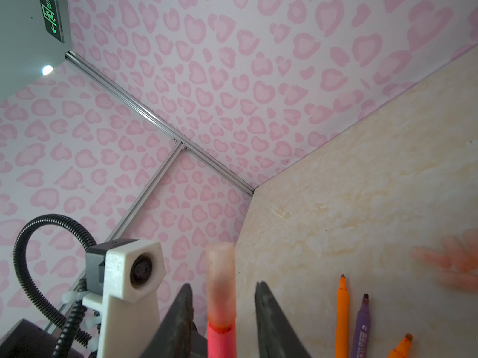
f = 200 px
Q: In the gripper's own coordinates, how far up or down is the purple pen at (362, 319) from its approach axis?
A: Down 19.5 centimeters.
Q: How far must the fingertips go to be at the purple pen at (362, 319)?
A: 29.2 centimeters.
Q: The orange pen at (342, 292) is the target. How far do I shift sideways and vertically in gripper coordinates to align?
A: Right 19.3 centimeters, down 20.5 centimeters.
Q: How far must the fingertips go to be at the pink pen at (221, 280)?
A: 0.7 centimeters.
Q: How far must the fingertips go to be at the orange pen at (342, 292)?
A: 31.6 centimeters.
